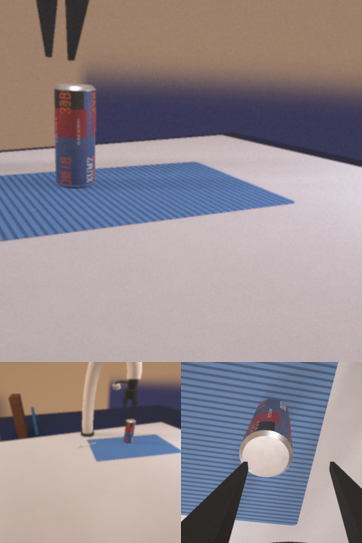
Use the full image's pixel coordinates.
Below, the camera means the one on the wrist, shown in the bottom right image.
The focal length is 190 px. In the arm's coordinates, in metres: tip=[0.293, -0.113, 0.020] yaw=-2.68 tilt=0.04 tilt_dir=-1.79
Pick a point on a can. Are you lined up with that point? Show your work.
Can: at (268, 440)
Spot straight below the gripper: (287, 445)
Error right in the image ≈ -0.018 m
Error up in the image ≈ 0.007 m
Image right, in the arm's axes = (cos(yaw), sin(yaw)) = (cos(-2.68), sin(-2.68)) = (-0.895, -0.445)
Image up, in the arm's axes = (-sin(yaw), cos(yaw)) = (0.445, -0.895)
Move = error right × image right + error up × image up = -0.018 × (-0.895, -0.445) + 0.007 × (0.445, -0.895) = (0.019, 0.002) m
New position = tip + move = (0.293, -0.113) + (0.019, 0.002) = (0.312, -0.111) m
Distance to move = √(0.019² + 0.002²) = 0.019 m
Lined up (within 0.02 m)? 0.019 < 0.02, so yes
